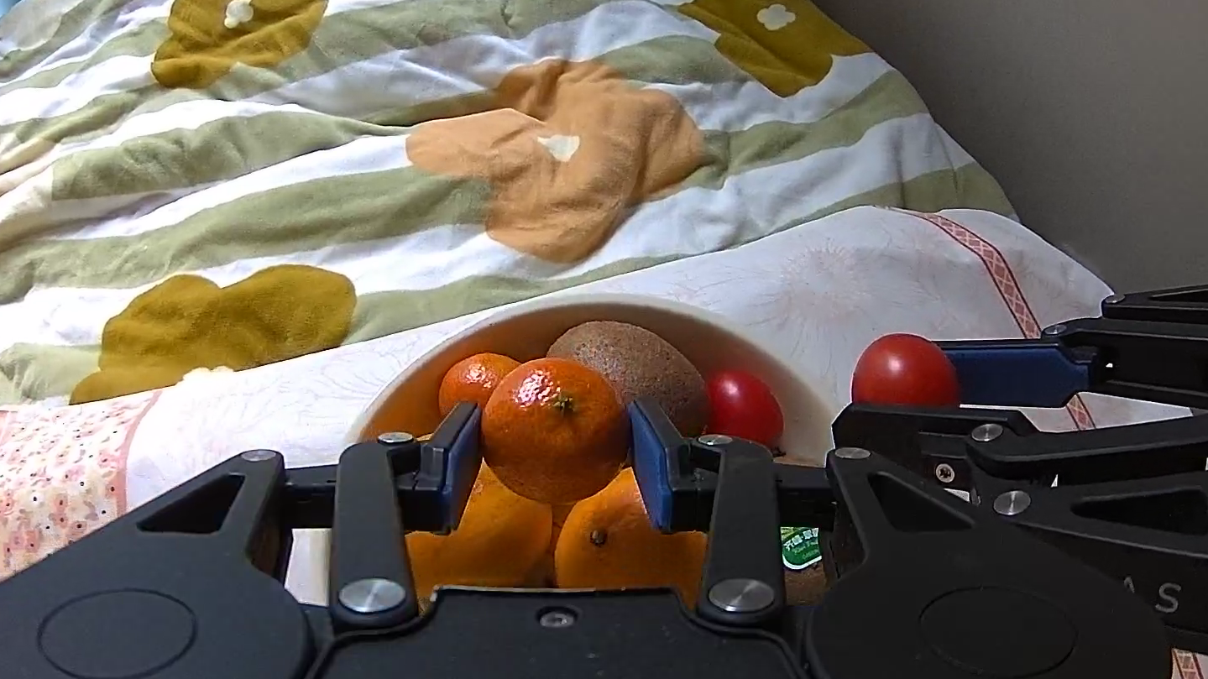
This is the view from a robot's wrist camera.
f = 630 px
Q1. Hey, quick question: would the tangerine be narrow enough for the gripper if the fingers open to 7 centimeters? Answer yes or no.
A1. yes

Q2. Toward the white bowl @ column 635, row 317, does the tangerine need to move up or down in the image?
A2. up

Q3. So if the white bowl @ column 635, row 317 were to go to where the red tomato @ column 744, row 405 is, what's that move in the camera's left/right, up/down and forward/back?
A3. 3.8 centimeters to the right / 3.1 centimeters down / 2.3 centimeters back

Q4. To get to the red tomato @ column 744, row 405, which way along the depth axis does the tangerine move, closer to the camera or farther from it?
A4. farther

